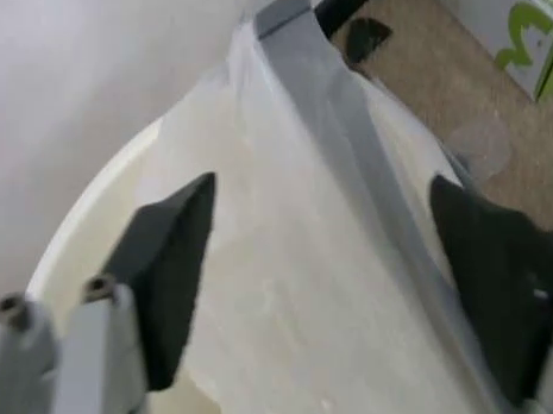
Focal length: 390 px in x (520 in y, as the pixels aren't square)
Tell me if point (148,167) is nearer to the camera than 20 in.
Yes
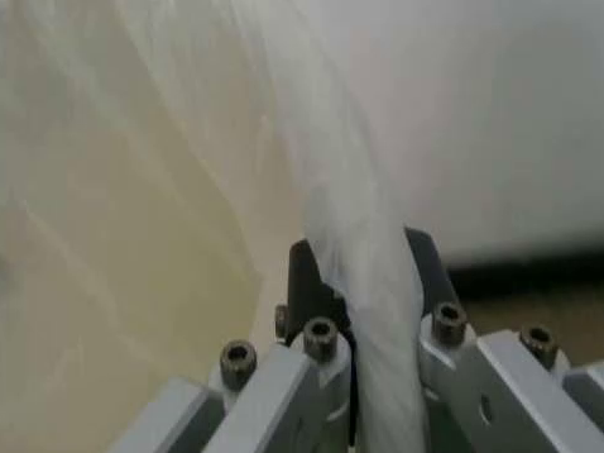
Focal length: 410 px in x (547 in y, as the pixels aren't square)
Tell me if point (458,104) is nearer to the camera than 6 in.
No
